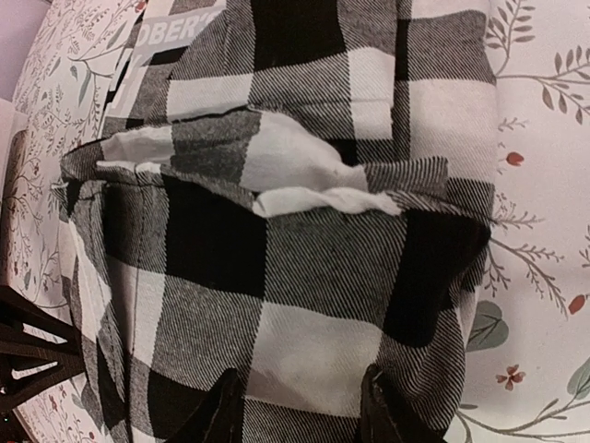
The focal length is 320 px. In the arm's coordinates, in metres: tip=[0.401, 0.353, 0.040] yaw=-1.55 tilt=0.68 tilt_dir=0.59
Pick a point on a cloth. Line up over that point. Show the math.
Cloth: pixel (286, 231)
Where the gripper would land: (301, 380)
Gap right in the picture ≈ 0.000 m
Gap up in the picture ≈ 0.049 m
Picture right, in the arm's axes = (cos(yaw), sin(yaw)) = (cos(-1.55), sin(-1.55)) = (0.021, -1.000)
Picture up, in the arm's axes = (-sin(yaw), cos(yaw)) = (1.000, 0.021)
Move = gap right × picture right + gap up × picture up = 0.000 × (0.021, -1.000) + 0.049 × (1.000, 0.021) = (0.049, 0.001) m
Target = tip + move = (0.401, 0.353) + (0.049, 0.001) = (0.450, 0.354) m
Length of the move = √(0.049² + 0.001²) = 0.049 m
Lined up to begin with (within 0.02 m)? 0.049 ≥ 0.02, so no
